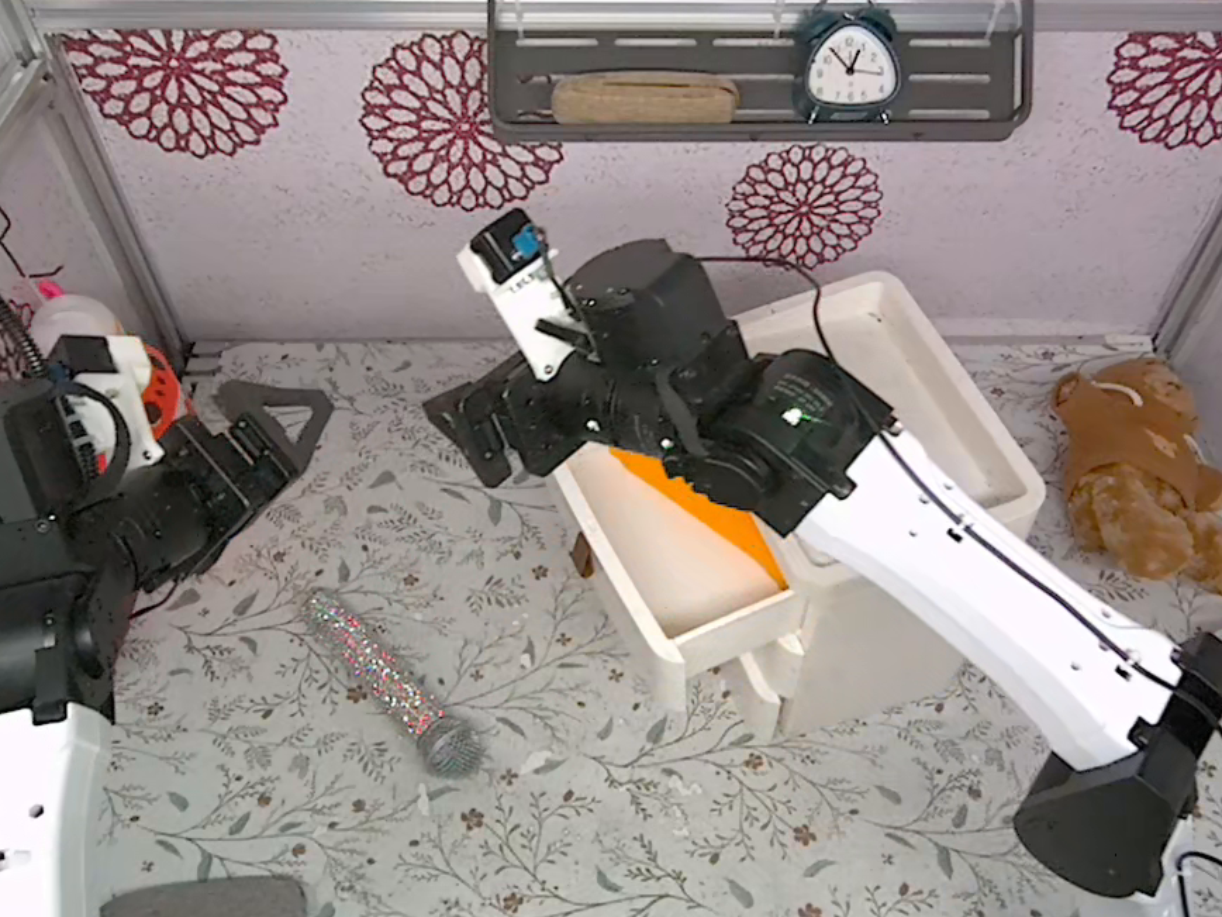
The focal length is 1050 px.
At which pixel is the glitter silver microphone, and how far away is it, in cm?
(454, 750), 87.5 cm
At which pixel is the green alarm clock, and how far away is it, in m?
(851, 54), 0.916 m
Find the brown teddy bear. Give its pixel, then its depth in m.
(1142, 496), 0.976 m
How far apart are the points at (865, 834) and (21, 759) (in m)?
0.665
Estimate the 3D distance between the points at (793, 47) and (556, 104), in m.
0.228
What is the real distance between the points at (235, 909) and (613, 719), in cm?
33.8
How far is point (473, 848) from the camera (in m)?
0.868
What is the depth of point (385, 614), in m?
1.010
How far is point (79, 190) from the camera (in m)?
1.067
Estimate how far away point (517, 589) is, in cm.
103.2
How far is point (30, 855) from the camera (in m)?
0.412
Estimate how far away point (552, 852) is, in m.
0.866
